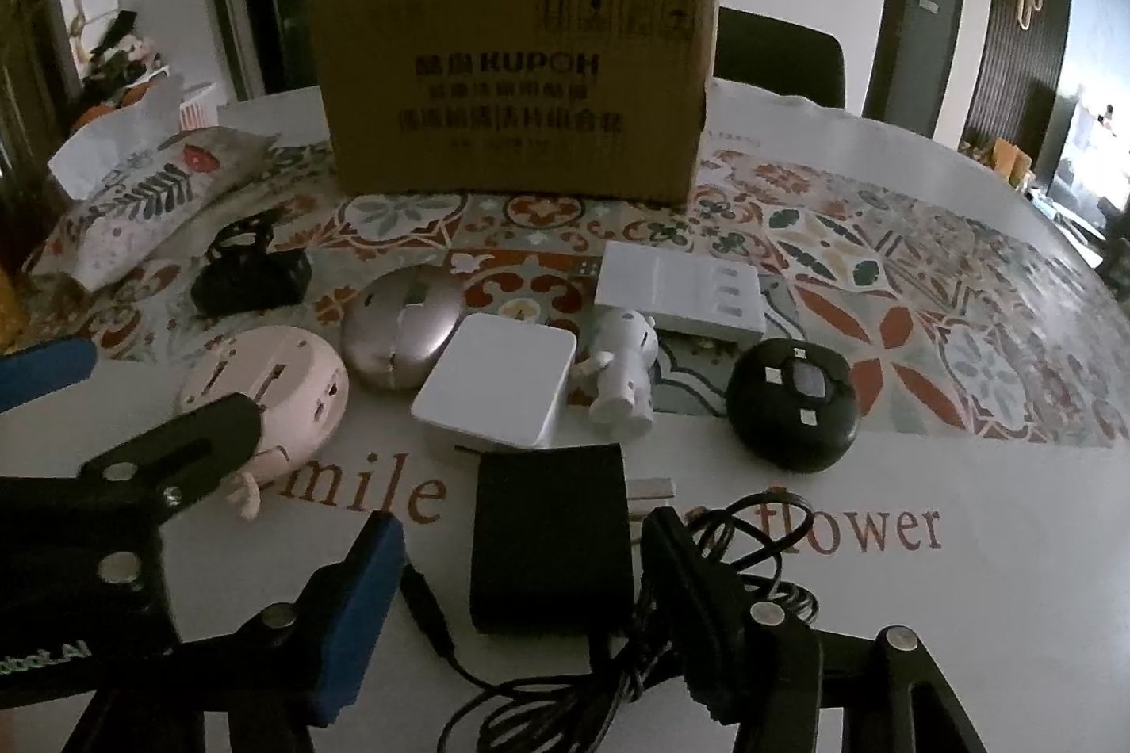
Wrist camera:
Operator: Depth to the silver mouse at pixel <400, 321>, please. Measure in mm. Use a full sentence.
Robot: Relative to the camera, the silver mouse at pixel <400, 321> sits at a depth of 175 millimeters.
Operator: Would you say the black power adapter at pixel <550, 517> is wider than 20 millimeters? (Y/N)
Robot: Y
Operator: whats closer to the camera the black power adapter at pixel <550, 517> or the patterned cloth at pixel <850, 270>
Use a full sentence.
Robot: The nearer to the camera, of the black power adapter at pixel <550, 517> and the patterned cloth at pixel <850, 270>, is the black power adapter.
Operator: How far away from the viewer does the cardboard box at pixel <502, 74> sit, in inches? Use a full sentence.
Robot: The camera is separated from the cardboard box at pixel <502, 74> by 8.9 inches.
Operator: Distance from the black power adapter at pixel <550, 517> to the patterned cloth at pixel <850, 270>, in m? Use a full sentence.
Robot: From the patterned cloth at pixel <850, 270> to the black power adapter at pixel <550, 517> it is 0.248 meters.
